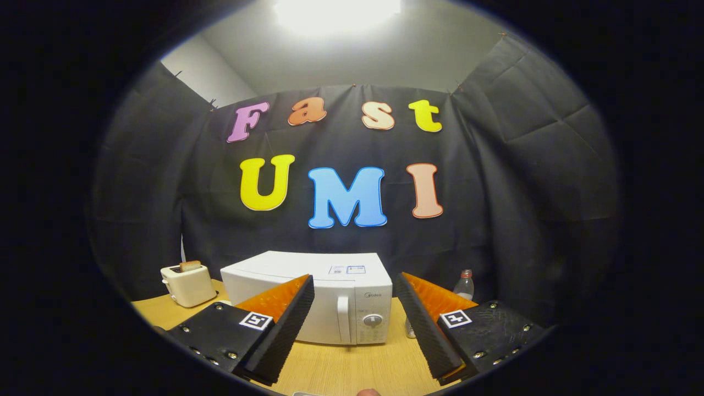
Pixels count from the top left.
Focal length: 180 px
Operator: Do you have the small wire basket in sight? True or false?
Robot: False
